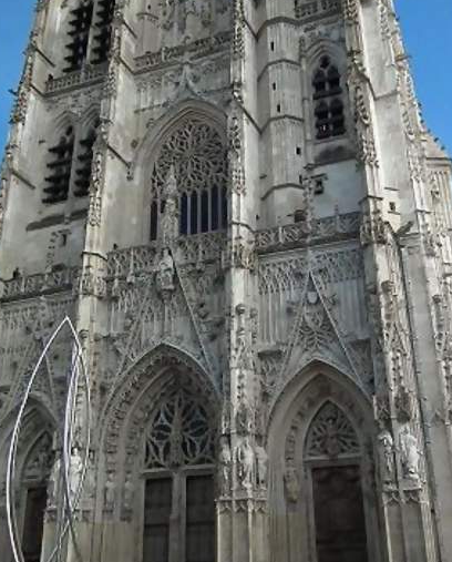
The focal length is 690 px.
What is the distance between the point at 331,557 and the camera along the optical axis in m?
17.7

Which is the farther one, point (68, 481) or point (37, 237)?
point (37, 237)

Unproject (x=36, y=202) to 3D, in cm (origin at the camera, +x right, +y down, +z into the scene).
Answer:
(-745, -310, 2686)

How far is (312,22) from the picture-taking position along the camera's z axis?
2467cm

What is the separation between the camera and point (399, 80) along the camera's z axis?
23258 millimetres

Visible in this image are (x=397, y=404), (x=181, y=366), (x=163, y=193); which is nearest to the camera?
(x=397, y=404)

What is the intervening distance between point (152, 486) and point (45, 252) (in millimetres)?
9697

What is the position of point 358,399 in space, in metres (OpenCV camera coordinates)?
(3.41, 3.03, 17.82)

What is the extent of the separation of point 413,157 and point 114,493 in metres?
13.5

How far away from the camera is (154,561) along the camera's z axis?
19717 mm

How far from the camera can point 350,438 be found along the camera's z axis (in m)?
18.2

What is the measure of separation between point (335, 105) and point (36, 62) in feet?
44.8

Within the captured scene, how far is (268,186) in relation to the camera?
2242 cm

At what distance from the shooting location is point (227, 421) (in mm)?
18053

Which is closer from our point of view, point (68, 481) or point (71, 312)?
point (68, 481)

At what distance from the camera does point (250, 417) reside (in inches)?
706

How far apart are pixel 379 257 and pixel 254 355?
14.1 ft

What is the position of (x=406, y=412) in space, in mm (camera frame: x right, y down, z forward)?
(4256, 3102, 16370)

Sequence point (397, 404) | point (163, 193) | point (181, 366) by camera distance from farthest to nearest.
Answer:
point (163, 193) > point (181, 366) > point (397, 404)

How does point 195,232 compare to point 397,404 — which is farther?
point 195,232

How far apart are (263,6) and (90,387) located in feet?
50.7

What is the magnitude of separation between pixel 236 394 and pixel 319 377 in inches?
90.9

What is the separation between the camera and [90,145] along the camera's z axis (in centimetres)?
2708
